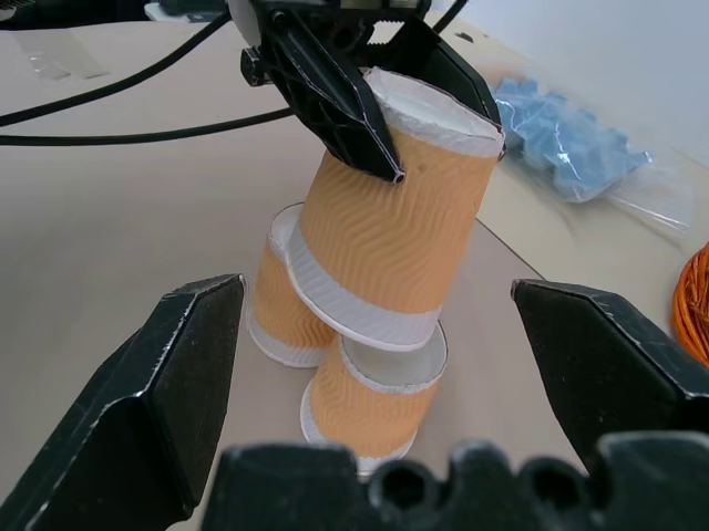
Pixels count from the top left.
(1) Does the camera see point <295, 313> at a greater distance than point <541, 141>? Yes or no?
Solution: No
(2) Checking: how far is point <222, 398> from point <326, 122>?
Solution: 0.105 meters
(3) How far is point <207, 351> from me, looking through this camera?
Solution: 0.075 meters
